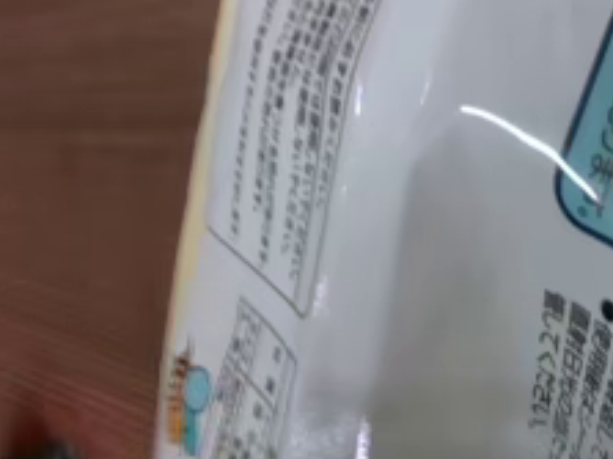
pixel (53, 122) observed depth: 24.2 cm.
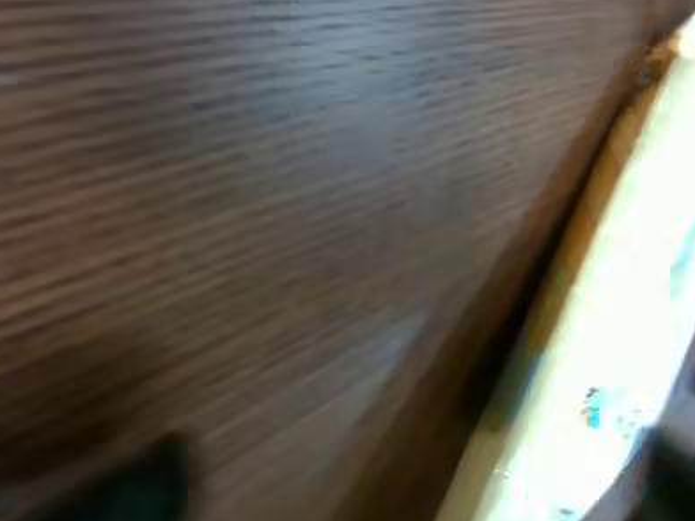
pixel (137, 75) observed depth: 8.4 cm.
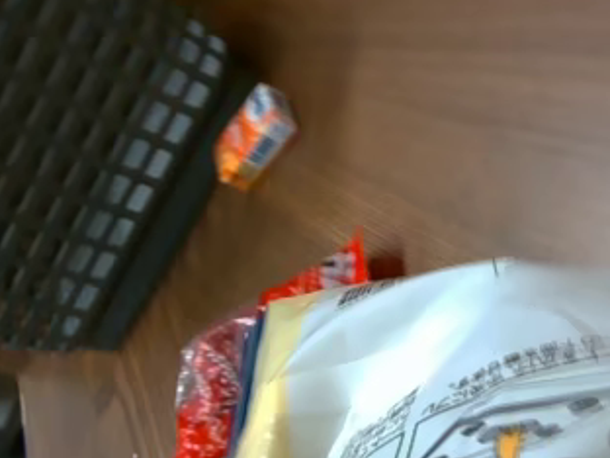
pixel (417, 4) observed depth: 43.4 cm.
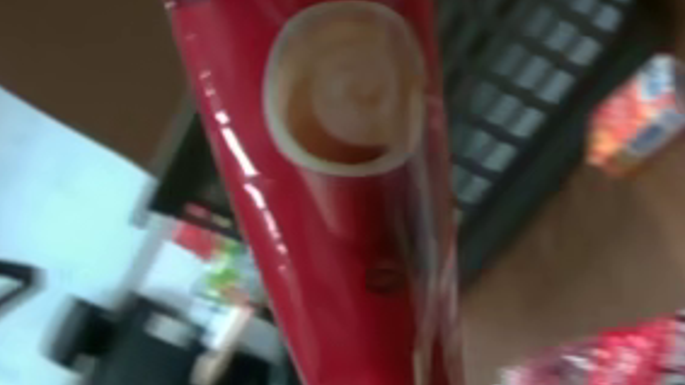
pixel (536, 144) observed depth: 61.3 cm.
